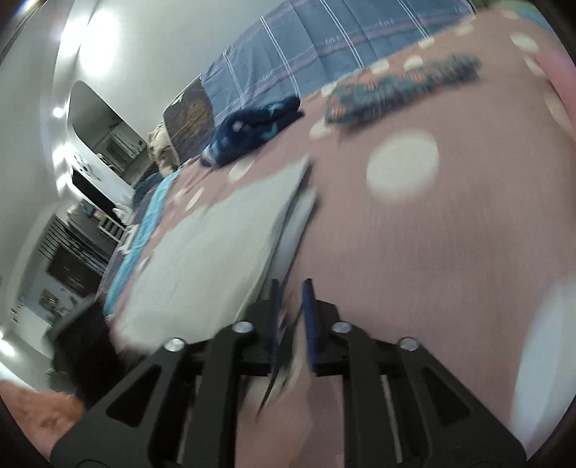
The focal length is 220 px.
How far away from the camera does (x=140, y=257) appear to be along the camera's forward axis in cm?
70.7

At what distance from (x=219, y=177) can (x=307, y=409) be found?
0.495m

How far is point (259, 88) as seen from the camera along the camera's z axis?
2.957ft

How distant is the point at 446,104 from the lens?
0.153m

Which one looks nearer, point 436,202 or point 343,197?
point 436,202

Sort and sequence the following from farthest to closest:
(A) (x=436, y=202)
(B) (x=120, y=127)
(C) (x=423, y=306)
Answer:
(B) (x=120, y=127) > (A) (x=436, y=202) > (C) (x=423, y=306)

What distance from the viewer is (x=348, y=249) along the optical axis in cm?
15.8

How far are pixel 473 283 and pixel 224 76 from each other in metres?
1.324

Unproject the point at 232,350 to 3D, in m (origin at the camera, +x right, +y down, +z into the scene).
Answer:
(-0.019, 0.041, 0.065)

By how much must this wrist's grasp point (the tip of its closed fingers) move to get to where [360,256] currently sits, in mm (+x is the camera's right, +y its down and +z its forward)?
(49, -17, 18)

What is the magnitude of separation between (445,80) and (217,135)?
0.457 m

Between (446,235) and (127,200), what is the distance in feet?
11.905

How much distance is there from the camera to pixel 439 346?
0.081m

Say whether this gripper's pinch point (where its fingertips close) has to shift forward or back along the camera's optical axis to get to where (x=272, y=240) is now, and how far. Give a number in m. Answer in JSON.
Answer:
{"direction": "forward", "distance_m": 0.083}

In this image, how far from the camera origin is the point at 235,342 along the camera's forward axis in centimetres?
6.9

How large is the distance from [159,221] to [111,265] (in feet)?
1.379

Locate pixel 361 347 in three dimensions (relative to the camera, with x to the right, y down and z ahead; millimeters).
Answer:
(25, 41, 67)

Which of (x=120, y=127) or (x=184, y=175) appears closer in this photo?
(x=184, y=175)

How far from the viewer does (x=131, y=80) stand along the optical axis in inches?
45.93

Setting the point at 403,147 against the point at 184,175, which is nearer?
the point at 403,147

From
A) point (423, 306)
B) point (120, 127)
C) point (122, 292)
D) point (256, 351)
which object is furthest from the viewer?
point (120, 127)

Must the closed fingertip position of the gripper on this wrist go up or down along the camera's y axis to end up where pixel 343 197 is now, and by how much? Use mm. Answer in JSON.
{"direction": "up", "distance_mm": 64}

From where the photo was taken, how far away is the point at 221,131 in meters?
0.440

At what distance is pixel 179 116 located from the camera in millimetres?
1222

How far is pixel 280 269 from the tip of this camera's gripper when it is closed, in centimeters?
6.3

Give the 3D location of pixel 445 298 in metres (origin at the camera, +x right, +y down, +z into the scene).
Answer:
(0.083, 0.037, 0.092)

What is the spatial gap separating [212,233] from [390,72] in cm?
61.1
